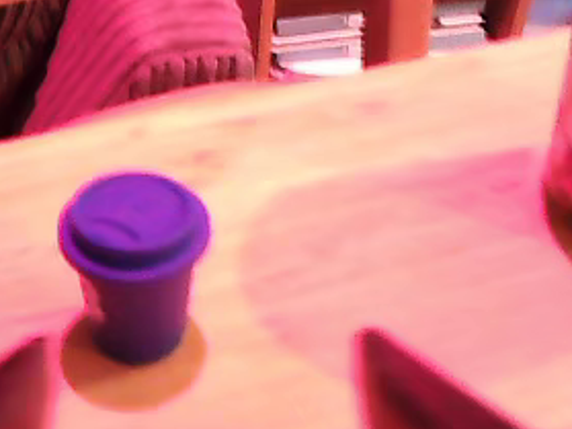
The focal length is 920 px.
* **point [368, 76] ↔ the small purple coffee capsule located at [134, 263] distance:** 6.4 inches
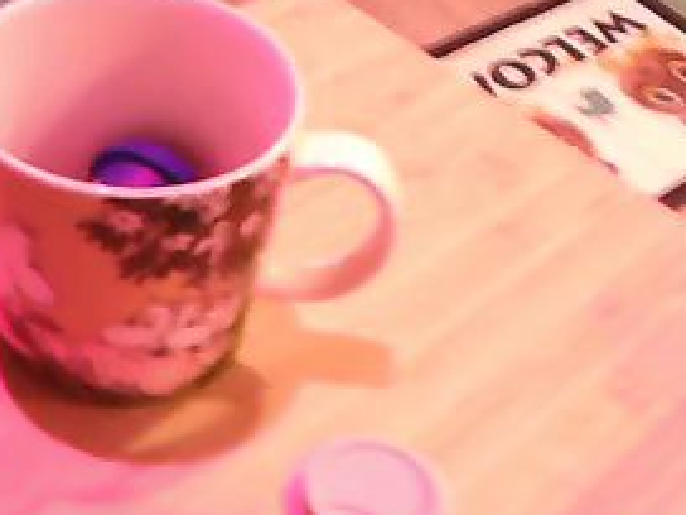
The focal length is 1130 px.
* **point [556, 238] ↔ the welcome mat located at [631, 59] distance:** 59.9 inches
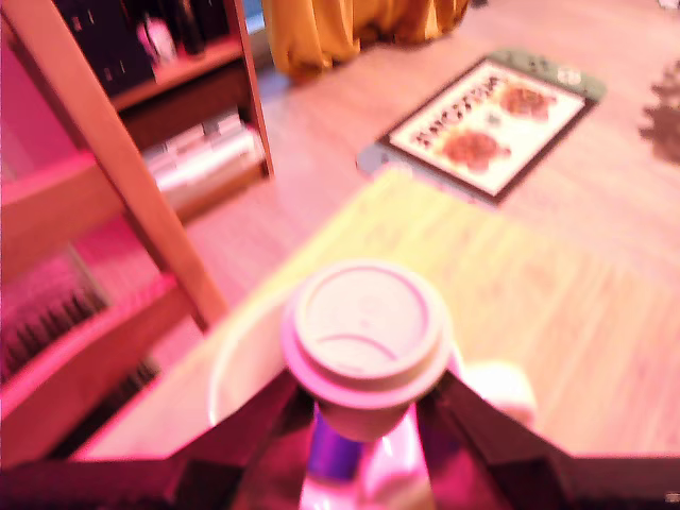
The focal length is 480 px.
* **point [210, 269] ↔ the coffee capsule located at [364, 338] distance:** 44.5 inches
